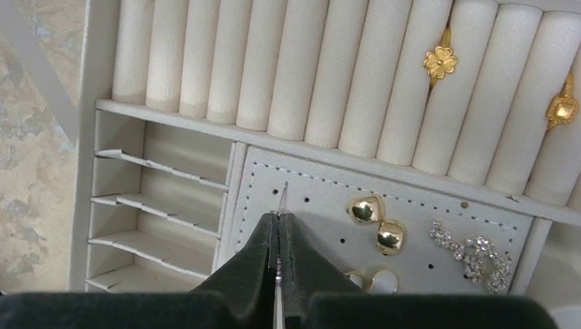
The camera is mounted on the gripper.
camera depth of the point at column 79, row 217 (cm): 17
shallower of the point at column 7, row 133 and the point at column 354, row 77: point at column 354, row 77
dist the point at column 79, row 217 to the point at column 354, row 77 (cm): 13
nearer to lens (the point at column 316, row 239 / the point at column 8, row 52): point at column 316, row 239
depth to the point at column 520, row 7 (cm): 13
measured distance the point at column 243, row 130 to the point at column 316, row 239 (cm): 5
